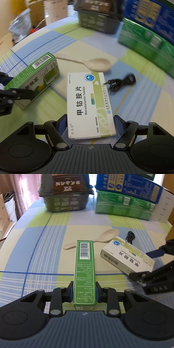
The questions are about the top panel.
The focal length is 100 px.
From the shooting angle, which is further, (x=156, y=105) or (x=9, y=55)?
(x=9, y=55)

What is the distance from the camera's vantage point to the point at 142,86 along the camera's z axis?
0.17 metres

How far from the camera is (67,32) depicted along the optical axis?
260mm

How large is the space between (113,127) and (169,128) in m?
0.13

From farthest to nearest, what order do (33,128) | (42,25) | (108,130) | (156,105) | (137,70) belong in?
(42,25) > (137,70) > (156,105) > (108,130) > (33,128)

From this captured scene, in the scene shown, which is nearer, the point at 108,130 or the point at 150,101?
the point at 108,130

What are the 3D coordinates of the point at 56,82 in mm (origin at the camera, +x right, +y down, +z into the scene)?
(-53, -7, 164)

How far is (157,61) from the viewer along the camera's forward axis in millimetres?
210

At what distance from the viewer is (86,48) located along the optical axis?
0.22m

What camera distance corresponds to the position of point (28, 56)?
0.20 metres

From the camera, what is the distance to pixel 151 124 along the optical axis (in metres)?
0.07

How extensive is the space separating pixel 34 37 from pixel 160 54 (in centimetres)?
35.6

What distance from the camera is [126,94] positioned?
0.532 ft

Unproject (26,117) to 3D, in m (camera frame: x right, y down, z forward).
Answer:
(-0.092, 0.045, 0.127)

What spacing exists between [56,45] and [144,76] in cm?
21.4

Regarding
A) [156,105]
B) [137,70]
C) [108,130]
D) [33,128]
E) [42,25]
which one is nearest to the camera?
[33,128]

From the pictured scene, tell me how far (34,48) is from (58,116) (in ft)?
0.61

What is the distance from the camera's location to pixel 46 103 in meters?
0.14

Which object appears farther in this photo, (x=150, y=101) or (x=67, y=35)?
(x=67, y=35)

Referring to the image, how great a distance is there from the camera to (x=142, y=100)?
15.8 cm

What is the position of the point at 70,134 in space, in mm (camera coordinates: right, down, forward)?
(-18, 50, 96)

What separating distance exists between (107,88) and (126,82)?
0.133 feet

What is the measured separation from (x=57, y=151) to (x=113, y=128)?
0.07 m
